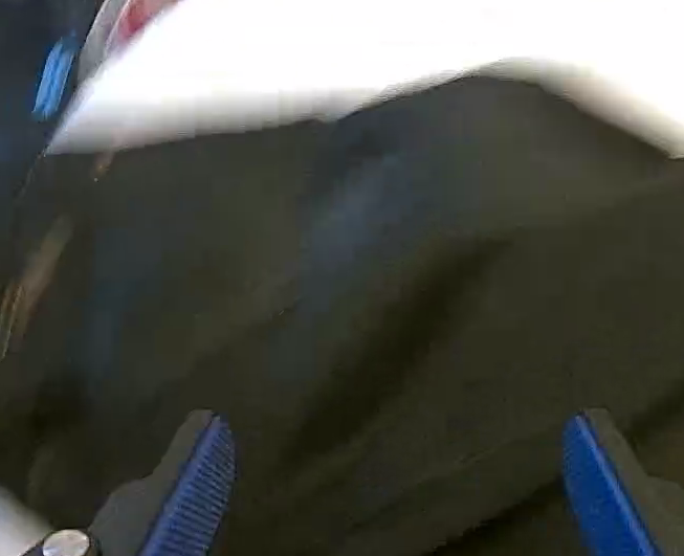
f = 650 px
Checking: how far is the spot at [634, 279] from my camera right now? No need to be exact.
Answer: Estimated at 0.22 m.
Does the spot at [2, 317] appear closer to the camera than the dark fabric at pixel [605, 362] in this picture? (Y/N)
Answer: N
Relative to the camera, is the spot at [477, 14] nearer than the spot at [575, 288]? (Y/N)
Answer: N
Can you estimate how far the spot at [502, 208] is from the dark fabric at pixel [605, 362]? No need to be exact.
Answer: I'd say 0.08 m.
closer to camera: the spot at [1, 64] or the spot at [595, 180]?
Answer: The spot at [595, 180].
